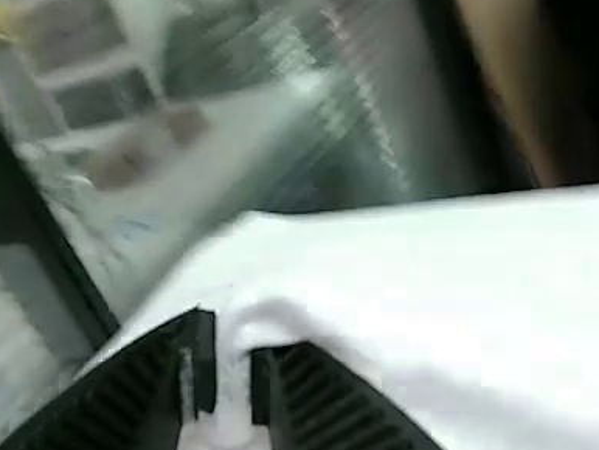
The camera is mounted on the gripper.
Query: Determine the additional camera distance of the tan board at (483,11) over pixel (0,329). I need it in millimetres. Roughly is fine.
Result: 833
